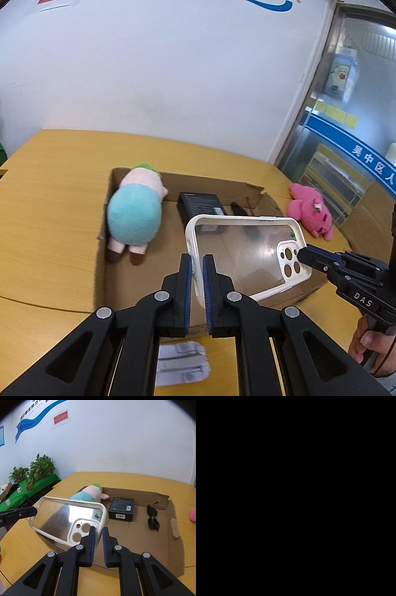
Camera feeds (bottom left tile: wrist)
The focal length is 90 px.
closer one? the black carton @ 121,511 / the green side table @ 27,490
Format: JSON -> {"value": "black carton"}
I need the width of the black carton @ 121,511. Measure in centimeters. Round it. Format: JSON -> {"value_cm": 10}
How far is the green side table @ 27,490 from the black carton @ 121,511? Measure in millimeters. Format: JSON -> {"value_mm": 1060}
